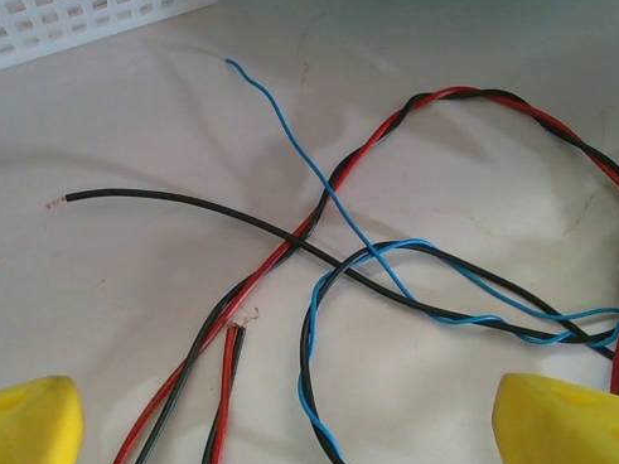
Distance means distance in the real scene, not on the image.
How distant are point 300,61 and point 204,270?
12.0 cm

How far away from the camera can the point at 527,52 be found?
0.926 ft

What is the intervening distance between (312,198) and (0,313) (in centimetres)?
13.4

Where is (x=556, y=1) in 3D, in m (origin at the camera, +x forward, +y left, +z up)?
(0.303, -0.149, 0.139)

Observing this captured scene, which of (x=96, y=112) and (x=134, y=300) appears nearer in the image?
(x=134, y=300)

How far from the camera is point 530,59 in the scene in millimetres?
281

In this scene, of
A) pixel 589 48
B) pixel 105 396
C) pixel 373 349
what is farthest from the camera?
pixel 589 48

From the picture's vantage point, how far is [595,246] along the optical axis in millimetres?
242

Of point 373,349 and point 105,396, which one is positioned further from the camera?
point 373,349

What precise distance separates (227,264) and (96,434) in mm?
79

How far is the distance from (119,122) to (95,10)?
4.8 cm

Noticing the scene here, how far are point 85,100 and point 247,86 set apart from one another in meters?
0.076

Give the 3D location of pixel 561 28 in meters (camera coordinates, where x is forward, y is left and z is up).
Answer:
(0.295, -0.148, 0.120)

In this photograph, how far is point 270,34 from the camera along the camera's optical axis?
0.254 meters

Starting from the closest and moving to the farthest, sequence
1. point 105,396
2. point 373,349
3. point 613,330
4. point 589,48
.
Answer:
point 105,396, point 373,349, point 613,330, point 589,48

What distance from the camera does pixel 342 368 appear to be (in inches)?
7.83

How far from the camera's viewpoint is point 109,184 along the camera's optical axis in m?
0.208

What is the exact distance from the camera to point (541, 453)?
0.083m

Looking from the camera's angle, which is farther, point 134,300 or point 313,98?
point 313,98

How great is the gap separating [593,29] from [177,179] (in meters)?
0.261

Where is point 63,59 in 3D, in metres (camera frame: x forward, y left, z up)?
(0.225, 0.117, 0.082)

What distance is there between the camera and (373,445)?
0.191m

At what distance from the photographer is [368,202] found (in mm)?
228
